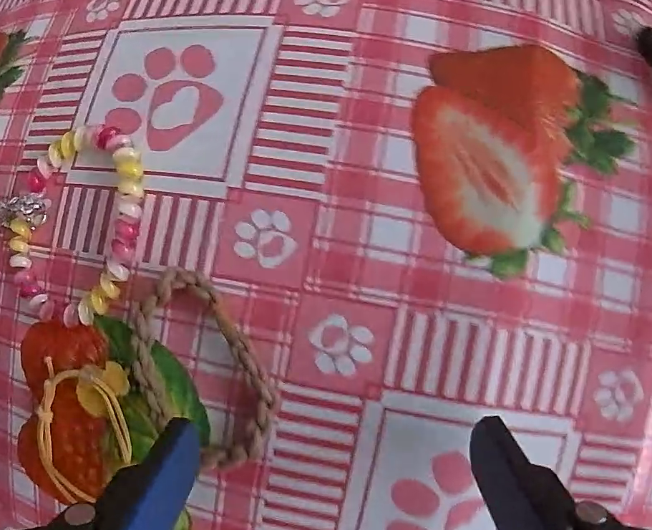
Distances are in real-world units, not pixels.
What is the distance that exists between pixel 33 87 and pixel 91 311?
4.37 inches

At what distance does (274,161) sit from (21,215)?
99 mm

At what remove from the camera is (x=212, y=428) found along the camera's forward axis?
133mm

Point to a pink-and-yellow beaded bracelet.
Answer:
(124, 209)

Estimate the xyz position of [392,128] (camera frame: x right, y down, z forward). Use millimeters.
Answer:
(21, -45, 139)

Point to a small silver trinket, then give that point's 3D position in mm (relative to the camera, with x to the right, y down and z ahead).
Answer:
(19, 213), at (-115, -23, 137)

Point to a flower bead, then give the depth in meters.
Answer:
(110,380), 0.132 meters

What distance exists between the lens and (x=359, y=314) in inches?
5.26

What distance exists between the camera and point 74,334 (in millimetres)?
140

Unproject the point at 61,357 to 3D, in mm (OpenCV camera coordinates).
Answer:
(-98, 32, 140)

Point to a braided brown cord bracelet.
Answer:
[230,352]

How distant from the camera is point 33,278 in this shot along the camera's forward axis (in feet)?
0.461

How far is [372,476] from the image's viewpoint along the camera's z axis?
0.128 metres

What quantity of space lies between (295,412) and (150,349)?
5.3cm

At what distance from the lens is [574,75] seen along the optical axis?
13.6 centimetres

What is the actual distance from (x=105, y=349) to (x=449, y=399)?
0.383 feet

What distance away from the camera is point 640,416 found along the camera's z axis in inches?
4.77

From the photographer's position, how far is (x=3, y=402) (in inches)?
5.56
